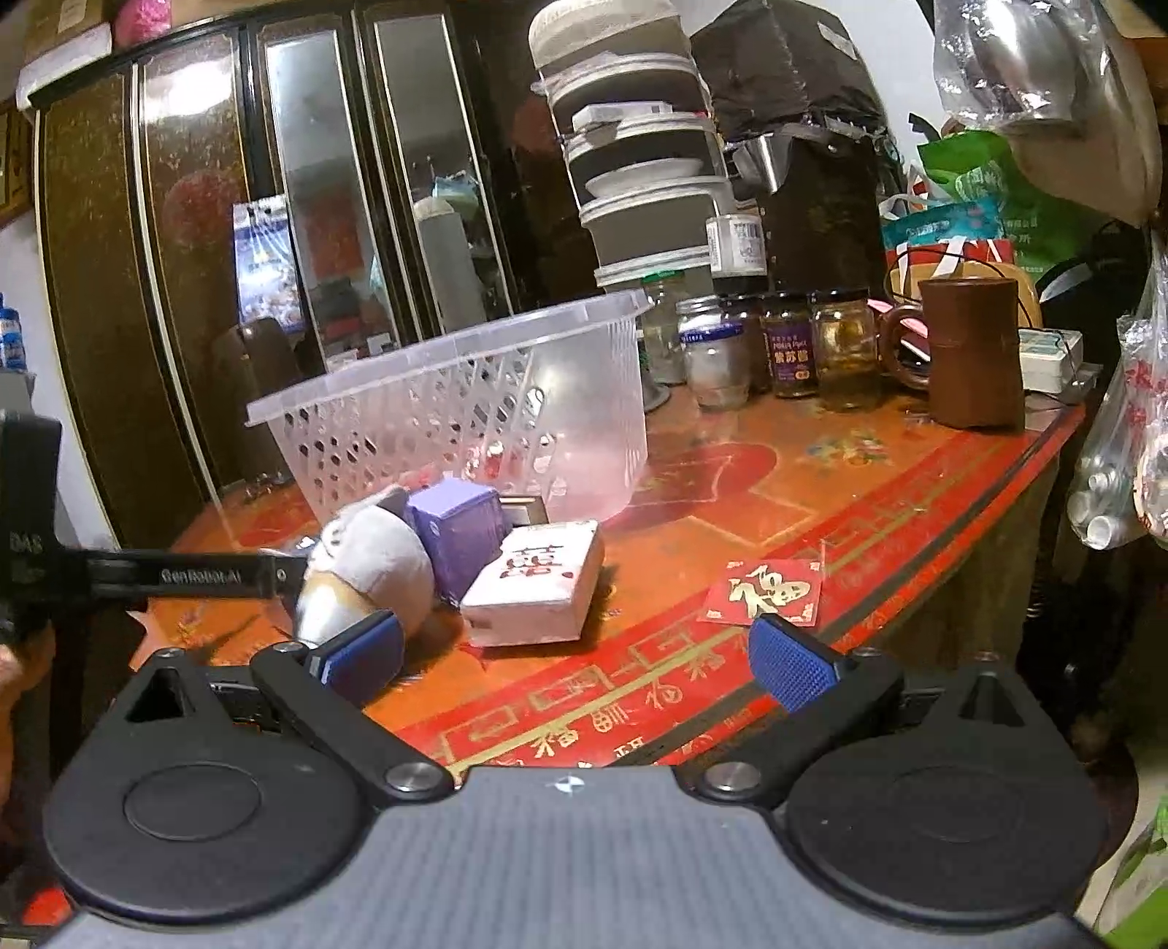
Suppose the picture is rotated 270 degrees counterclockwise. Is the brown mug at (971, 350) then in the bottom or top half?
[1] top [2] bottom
[2]
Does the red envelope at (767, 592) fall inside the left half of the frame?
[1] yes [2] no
[2]
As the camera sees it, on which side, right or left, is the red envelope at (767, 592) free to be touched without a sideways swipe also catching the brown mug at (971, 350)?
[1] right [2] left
[2]
